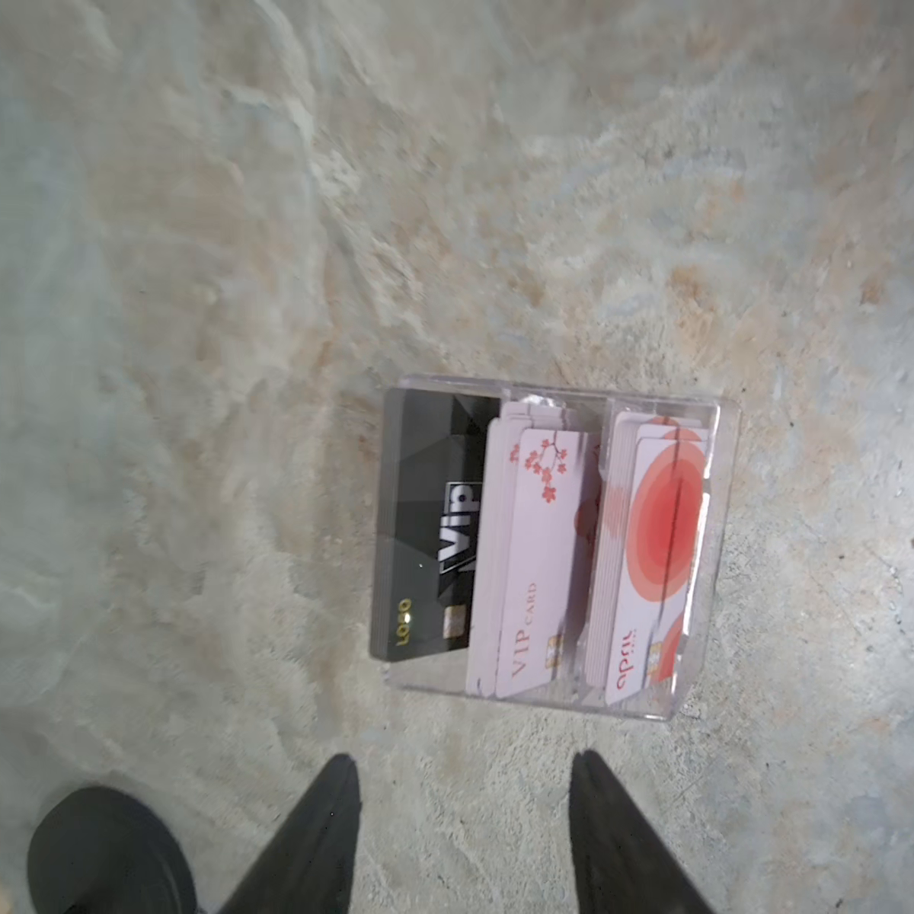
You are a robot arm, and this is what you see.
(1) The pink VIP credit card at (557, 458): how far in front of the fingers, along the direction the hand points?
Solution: 87 mm
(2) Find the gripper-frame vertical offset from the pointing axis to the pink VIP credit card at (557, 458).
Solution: Up: 20 mm
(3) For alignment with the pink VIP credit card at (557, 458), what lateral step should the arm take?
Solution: Right: 29 mm
